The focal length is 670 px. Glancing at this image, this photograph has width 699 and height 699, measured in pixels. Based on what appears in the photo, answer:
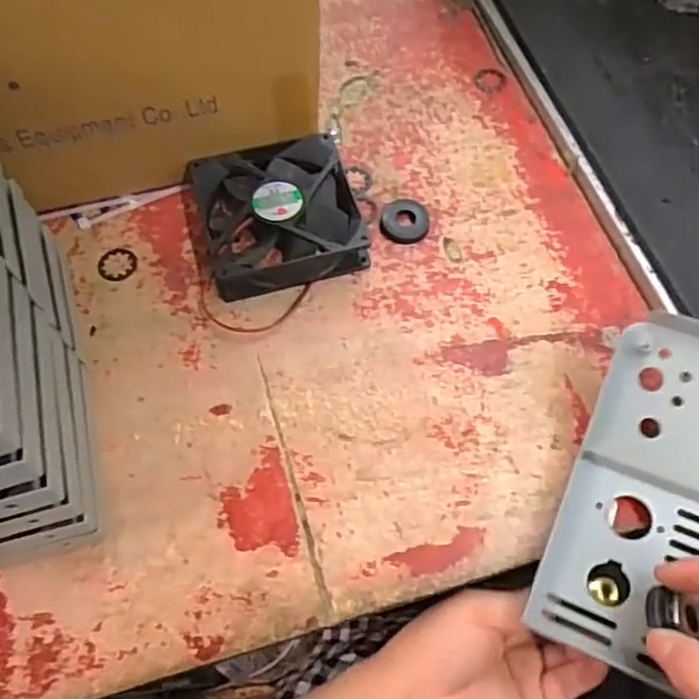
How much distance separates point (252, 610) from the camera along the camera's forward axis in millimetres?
319

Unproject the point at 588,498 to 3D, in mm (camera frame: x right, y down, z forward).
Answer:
(121, 75, 341)

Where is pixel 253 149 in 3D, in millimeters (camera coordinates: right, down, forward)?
(-61, -127, 428)

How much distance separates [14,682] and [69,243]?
0.786ft

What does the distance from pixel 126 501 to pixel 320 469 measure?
99mm

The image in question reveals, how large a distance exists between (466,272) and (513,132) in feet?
0.408

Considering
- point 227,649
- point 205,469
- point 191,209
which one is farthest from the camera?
point 191,209

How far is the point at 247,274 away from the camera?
389mm

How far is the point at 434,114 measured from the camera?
47.4 cm

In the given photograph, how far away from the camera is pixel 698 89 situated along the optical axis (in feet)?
1.563

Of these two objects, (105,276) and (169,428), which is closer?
(169,428)

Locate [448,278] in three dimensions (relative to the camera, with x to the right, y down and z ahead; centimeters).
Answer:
(6.0, -4.3, 40.8)

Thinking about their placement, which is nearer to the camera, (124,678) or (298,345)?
(124,678)

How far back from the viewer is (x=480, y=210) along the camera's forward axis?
0.433 m

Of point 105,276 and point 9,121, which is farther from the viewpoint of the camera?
point 105,276

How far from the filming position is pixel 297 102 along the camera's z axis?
0.399 metres

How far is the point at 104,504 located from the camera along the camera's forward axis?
339mm

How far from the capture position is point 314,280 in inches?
15.84

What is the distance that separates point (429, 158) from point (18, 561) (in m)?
0.338

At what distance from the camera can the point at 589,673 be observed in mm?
330

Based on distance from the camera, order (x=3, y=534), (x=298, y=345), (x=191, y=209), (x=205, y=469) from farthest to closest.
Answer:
(x=191, y=209) > (x=298, y=345) > (x=205, y=469) > (x=3, y=534)

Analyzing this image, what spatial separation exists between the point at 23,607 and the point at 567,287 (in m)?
0.337

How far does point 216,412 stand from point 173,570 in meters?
0.083
